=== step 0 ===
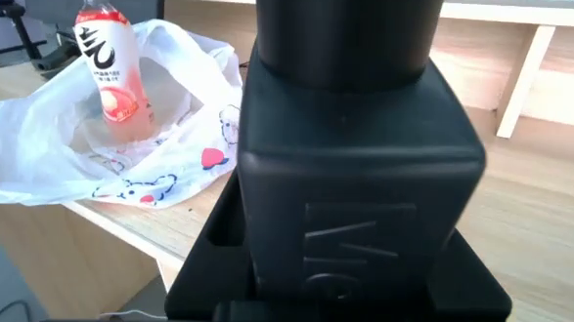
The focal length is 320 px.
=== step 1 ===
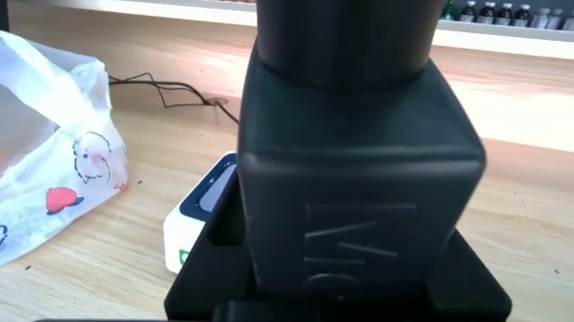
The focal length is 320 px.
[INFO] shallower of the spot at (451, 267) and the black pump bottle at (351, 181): The black pump bottle at (351, 181).
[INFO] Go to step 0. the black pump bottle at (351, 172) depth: 4.6 centimetres.
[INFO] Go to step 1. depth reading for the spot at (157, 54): 66.5 centimetres.
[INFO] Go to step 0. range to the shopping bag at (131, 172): 36.5 centimetres.
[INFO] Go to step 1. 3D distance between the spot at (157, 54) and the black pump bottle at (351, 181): 71.3 centimetres.
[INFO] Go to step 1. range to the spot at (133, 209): 35.7 centimetres.
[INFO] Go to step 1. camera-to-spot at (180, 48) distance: 64.3 centimetres.
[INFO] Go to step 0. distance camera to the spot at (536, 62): 41.1 centimetres.
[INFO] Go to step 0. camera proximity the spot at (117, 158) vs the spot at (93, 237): The spot at (117, 158).
